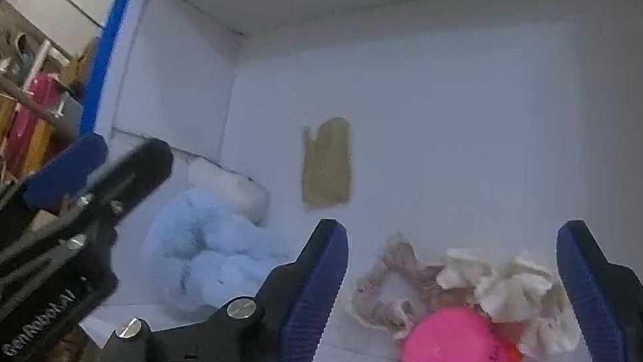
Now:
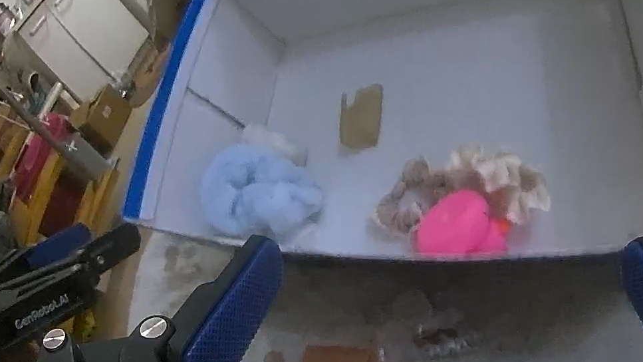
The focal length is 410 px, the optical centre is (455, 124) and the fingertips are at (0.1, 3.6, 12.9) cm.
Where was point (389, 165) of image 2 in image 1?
[367, 234]
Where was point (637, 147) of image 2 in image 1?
out of view
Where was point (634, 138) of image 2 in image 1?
out of view
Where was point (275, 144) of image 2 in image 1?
[227, 193]
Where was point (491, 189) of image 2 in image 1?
[500, 321]
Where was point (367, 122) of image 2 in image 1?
[333, 174]
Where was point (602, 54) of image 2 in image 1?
out of view
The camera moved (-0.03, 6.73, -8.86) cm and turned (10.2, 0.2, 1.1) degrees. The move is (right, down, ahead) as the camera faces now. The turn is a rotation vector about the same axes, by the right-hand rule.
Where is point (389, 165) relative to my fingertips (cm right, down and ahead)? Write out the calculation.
Match in image 1: (367, 234)
Lens distortion: small
Without the rotation = (367, 234) rotated by (-10.2, -0.2, -1.1) degrees = (362, 319)
Parallax in y = 319 − 165 = 154 px
Pixels from centre = 319 − 124 = 195 px
Depth = (focal length × move down − pixels from centre × move ahead) ÷ parallax = (410 × 6.73 − 195 × (-8.86)) ÷ 154 = (2759.3 − (-1727.7)) ÷ 154 = 4487 ÷ 154 = 29.1 cm
Right of the camera = (x − centre x) × depth ÷ focal length = (389 − 455) × 29.1 ÷ 410 = -4.7 cm
Down from the camera = (y − centre y) × depth ÷ focal length = (165 − 124) × 29.1 ÷ 410 = 2.9 cm
Offset = (right, down, depth) − fingertips = (-4.7, 2.9, 29.1) − (0.1, 3.6, 12.9) = (-4.8, -0.7, 16.2) cm
Would closing now pinch that exact spot? no
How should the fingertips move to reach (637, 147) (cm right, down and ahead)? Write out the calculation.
Match in image 1: out of view, so can't triangulate
Depth by eye ≈ 24.0 cm
Right of the camera ≈ 11.5 cm
Down from the camera ≈ 1.4 cm
Offset = (right, down, depth) − fingertips = (11.5, 1.4, 24.0) − (0.1, 3.6, 12.9) = (11.4, -2.2, 11.1) cm
Would closing now pinch that exact spot? no
